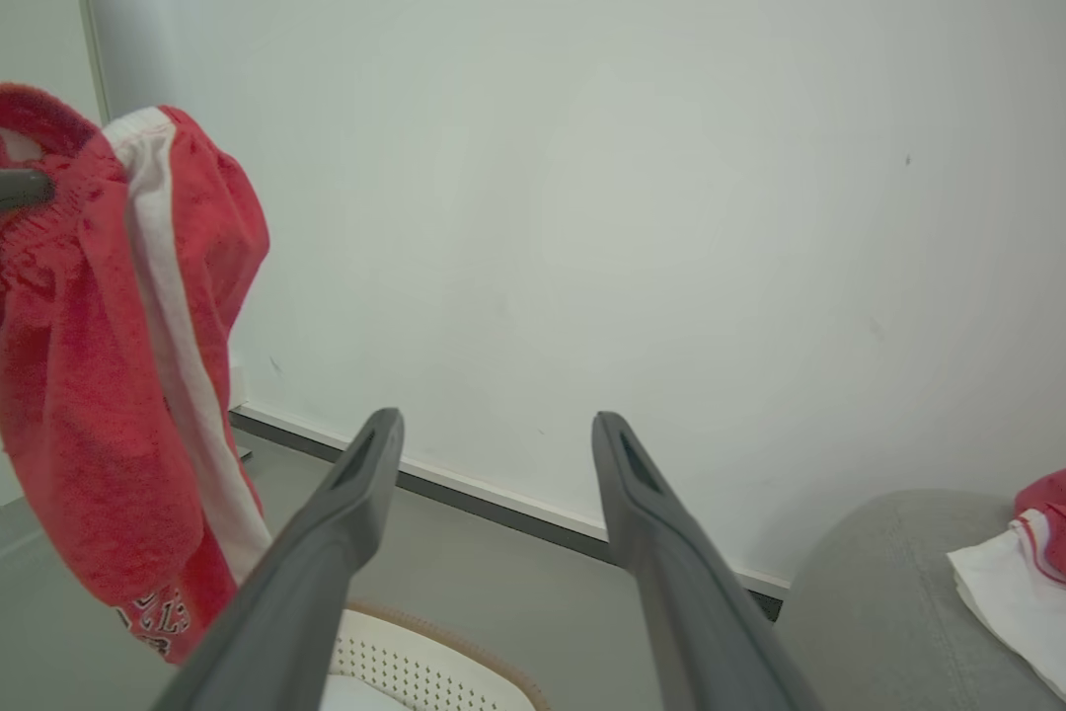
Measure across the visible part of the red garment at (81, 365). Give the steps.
Real span ≈ 17.8 cm
Edges: (80, 117), (83, 584)
Span in the image = √((83 - 80)² + (584 - 117)²) = 467 px
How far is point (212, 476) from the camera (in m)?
0.206
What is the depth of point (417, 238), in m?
0.685
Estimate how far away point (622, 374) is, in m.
0.635
